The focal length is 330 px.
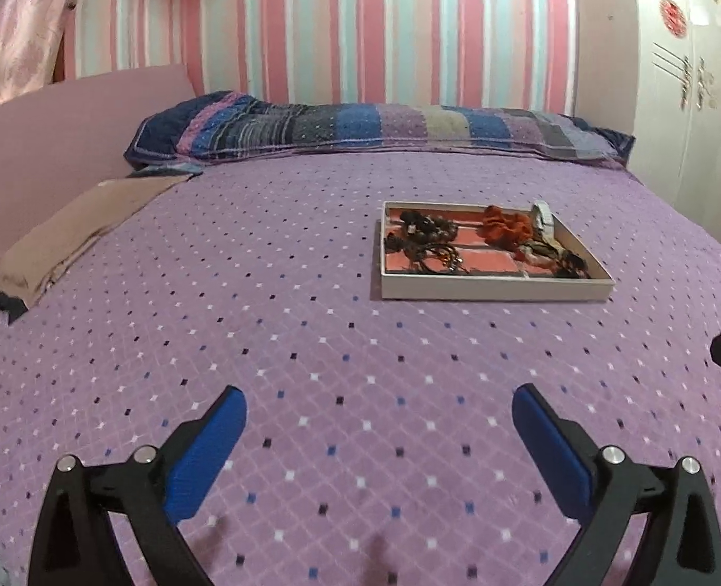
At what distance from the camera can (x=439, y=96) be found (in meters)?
1.497

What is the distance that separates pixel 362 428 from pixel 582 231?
58.8cm

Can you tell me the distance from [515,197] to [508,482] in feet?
2.156

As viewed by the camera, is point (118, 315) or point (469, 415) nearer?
point (469, 415)

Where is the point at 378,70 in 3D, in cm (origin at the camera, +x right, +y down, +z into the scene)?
(8.3, -118.4, 143.9)

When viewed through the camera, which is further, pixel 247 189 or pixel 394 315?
pixel 247 189

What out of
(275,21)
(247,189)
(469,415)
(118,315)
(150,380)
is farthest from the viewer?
(275,21)

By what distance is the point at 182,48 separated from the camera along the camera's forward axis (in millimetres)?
1327

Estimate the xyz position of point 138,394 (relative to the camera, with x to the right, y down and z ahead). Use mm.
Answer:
(-233, 105, 269)

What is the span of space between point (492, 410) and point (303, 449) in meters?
0.164

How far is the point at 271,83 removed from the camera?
59.11 inches

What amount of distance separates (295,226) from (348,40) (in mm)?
1431

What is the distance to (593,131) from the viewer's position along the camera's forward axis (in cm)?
115.0

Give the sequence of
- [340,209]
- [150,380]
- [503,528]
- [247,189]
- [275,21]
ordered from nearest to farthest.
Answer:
[503,528]
[150,380]
[340,209]
[247,189]
[275,21]

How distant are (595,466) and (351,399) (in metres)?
0.234

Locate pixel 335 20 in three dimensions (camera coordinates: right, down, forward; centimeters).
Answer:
(-15.8, -144.1, 127.1)

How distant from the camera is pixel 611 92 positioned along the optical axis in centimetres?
99.6

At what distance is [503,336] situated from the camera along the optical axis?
0.331 metres

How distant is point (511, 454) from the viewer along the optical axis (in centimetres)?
21.7

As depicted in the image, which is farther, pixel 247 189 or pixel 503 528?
pixel 247 189

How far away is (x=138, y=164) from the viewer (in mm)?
1097

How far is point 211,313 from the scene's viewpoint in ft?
1.243

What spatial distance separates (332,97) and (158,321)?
63.64 inches
